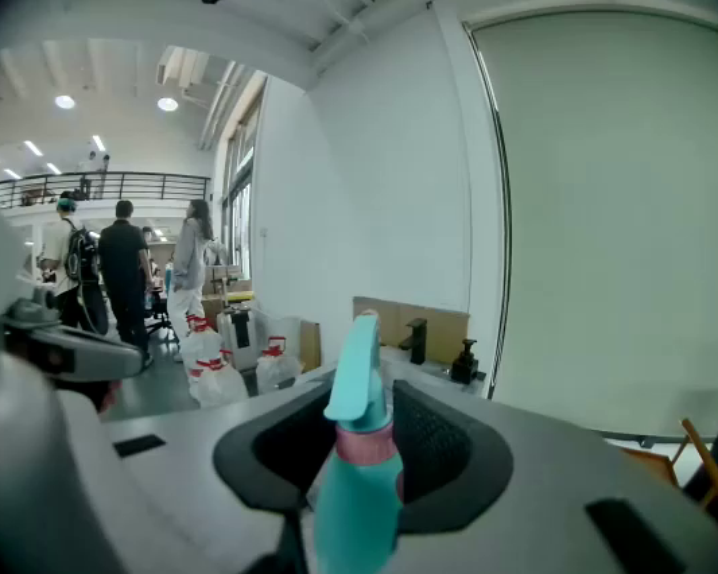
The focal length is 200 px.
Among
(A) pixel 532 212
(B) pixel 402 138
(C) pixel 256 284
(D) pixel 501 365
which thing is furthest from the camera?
(C) pixel 256 284

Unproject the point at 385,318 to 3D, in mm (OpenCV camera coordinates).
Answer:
(125, 148, 937)

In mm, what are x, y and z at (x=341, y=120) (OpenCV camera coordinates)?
(-120, -1035, 1060)

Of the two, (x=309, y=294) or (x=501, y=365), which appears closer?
(x=501, y=365)

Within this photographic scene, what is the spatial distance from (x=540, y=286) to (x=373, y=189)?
0.840 m

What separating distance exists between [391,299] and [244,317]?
104.3 cm

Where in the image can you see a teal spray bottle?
[357,514]

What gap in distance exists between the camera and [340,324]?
3.946 feet

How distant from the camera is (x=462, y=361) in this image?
0.579 m

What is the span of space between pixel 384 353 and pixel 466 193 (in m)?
0.713

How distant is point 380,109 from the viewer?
862mm

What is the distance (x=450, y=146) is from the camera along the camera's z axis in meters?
0.668

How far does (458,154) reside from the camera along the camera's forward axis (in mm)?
653

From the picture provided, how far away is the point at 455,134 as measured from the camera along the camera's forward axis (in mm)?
645

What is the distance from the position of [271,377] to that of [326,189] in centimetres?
115.9

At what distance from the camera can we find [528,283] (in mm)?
608

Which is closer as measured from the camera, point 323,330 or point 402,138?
point 402,138

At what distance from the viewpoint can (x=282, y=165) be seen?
5.222 ft
